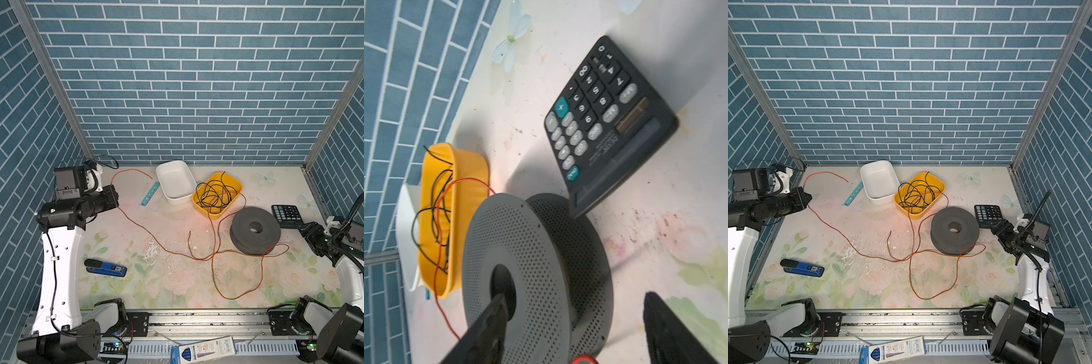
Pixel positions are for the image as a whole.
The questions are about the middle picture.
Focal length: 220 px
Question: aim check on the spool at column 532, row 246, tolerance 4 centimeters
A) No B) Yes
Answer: A

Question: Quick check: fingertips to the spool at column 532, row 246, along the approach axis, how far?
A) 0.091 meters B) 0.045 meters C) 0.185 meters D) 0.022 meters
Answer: A

